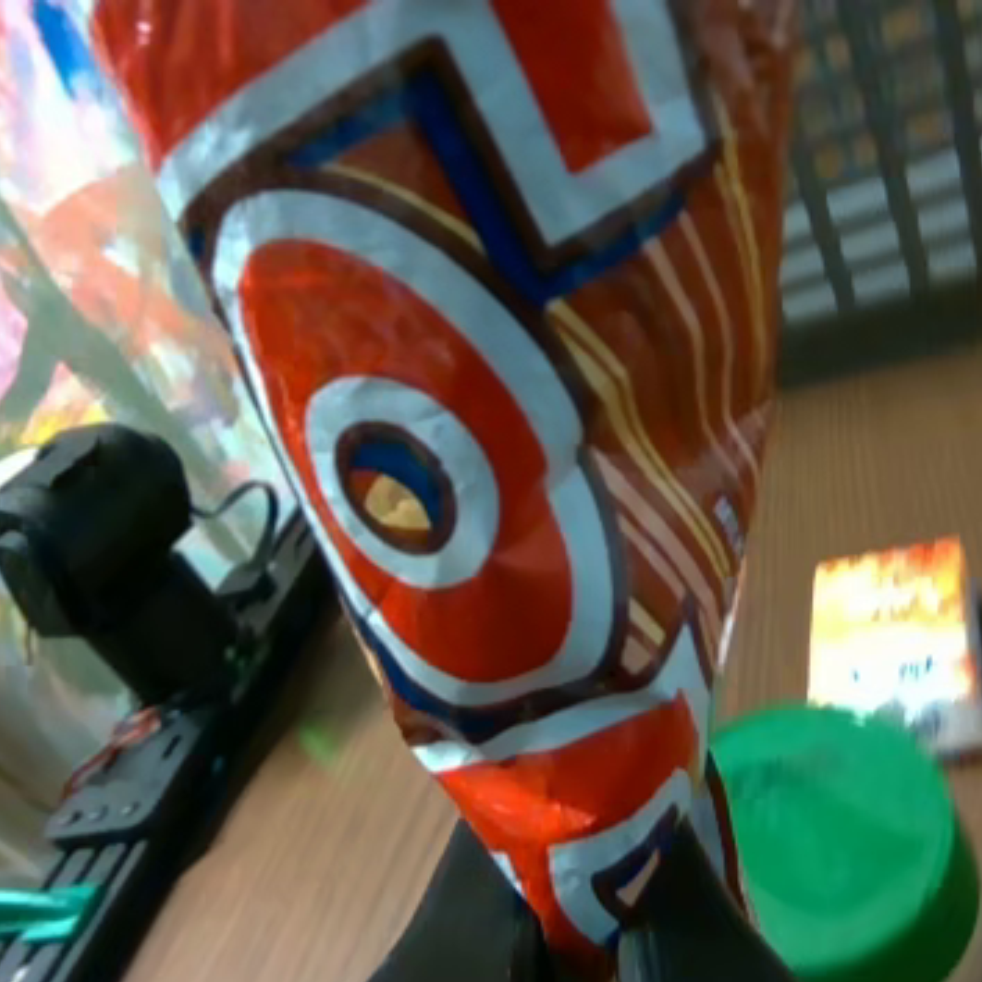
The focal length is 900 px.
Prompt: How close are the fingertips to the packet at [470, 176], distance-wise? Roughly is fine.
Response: 0.07 m

